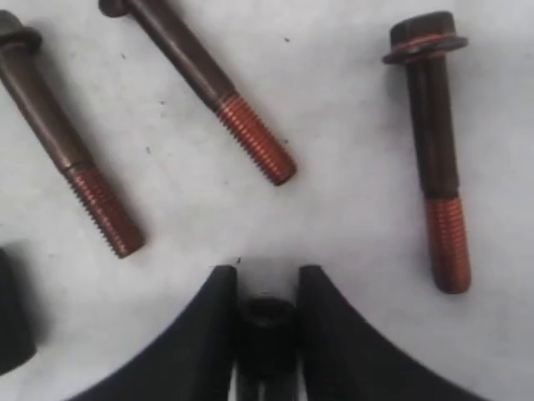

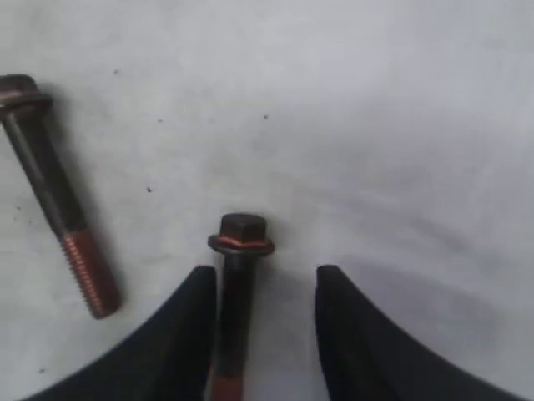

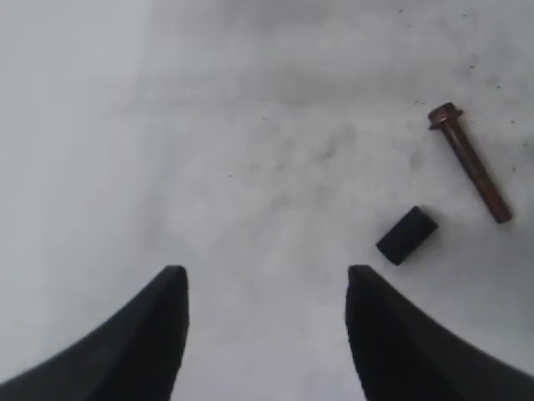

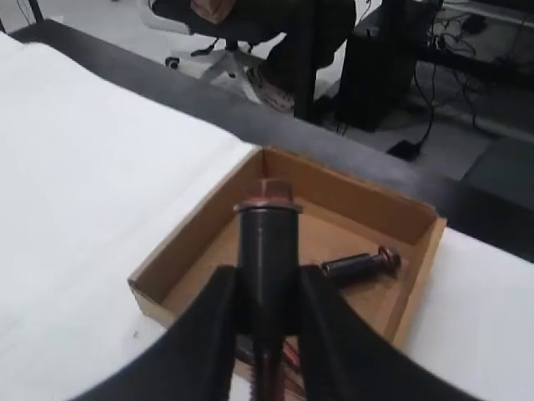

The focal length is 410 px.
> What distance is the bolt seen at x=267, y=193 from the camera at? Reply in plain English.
The camera depth at the bolt seen at x=267, y=193 is 116 mm.
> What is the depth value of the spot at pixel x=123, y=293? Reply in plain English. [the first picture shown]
Along the camera's viewing axis, the spot at pixel x=123, y=293 is 124 mm out.
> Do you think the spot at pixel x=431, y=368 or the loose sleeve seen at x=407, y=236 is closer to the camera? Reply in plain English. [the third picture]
Measured from the camera, the closer of the spot at pixel x=431, y=368 and the loose sleeve seen at x=407, y=236 is the spot at pixel x=431, y=368.
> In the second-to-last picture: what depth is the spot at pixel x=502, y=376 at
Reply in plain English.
The camera is separated from the spot at pixel x=502, y=376 by 67 mm.
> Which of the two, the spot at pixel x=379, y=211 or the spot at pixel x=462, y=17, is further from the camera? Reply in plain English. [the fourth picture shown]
Between the spot at pixel x=379, y=211 and the spot at pixel x=462, y=17, the object deeper in the scene is the spot at pixel x=462, y=17.
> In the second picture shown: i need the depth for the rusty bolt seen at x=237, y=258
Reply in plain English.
Looking through the camera, the rusty bolt seen at x=237, y=258 is about 123 mm away.
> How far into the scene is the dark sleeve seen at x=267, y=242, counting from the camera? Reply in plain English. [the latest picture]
Relative to the camera, the dark sleeve seen at x=267, y=242 sits at a depth of 111 mm.
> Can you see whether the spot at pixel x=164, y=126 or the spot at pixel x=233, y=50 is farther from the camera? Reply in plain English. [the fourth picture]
As for the spot at pixel x=164, y=126 and the spot at pixel x=233, y=50, the farther away is the spot at pixel x=233, y=50.
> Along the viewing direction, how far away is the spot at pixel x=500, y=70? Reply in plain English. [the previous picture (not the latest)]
From the lens, the spot at pixel x=500, y=70 is about 241 mm away.
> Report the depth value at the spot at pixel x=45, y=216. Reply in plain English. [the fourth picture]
The camera is separated from the spot at pixel x=45, y=216 by 410 mm.
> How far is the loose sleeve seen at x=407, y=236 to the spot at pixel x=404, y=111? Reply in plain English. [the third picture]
A straight line from the loose sleeve seen at x=407, y=236 to the spot at pixel x=404, y=111 would be 78 mm long.
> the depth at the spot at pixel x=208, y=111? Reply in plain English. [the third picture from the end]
The spot at pixel x=208, y=111 appears at a camera distance of 133 mm.
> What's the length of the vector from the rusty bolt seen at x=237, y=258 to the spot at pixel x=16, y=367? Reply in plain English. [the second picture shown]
The distance separating the rusty bolt seen at x=237, y=258 and the spot at pixel x=16, y=367 is roughly 81 mm.
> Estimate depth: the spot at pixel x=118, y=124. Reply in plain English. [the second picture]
From where the picture was taken, the spot at pixel x=118, y=124 is about 132 mm away.
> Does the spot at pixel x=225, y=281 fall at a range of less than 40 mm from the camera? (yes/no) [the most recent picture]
no
